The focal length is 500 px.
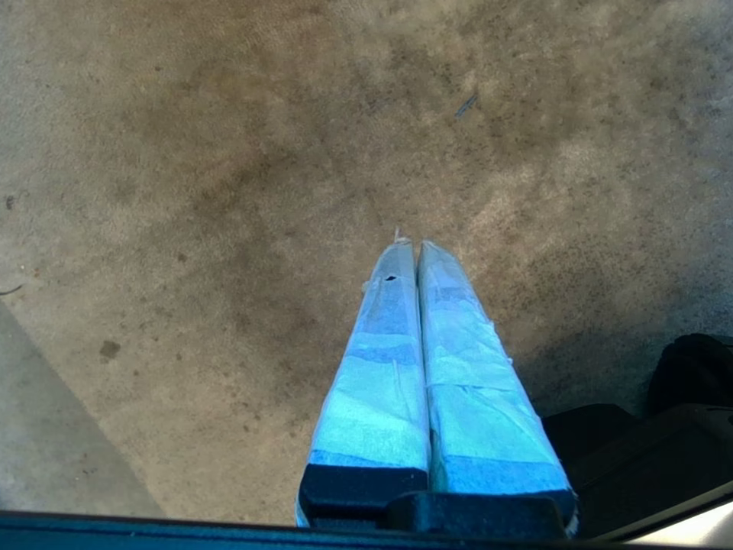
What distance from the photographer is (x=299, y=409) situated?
53.8cm

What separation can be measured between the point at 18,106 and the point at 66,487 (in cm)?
42.5

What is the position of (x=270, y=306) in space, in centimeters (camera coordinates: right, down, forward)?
(-9.8, 3.3, 50.4)

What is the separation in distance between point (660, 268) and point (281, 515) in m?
0.50

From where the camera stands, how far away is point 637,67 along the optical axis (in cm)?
43.5

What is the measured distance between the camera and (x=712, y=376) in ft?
1.43

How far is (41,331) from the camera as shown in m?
0.52

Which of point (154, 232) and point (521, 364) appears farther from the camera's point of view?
point (521, 364)

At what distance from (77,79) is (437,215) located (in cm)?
35.0

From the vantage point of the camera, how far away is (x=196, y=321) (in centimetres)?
51.1

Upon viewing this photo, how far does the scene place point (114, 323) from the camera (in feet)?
1.69

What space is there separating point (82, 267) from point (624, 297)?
549 millimetres

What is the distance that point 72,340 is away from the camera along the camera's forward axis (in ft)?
1.71

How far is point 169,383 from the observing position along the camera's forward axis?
1.749 ft

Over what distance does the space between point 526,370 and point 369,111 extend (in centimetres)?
30.9

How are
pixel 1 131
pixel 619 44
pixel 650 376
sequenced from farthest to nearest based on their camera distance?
pixel 650 376 > pixel 1 131 > pixel 619 44

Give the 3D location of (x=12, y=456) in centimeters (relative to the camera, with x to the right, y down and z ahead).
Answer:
(-41.0, 21.0, 56.6)

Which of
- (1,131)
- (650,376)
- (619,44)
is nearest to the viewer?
(619,44)

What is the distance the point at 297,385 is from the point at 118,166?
0.28m

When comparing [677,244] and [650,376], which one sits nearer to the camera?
[677,244]

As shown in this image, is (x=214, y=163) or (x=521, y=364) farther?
(x=521, y=364)

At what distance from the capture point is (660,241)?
1.574 feet

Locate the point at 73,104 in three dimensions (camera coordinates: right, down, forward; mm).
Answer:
(-268, -156, 452)
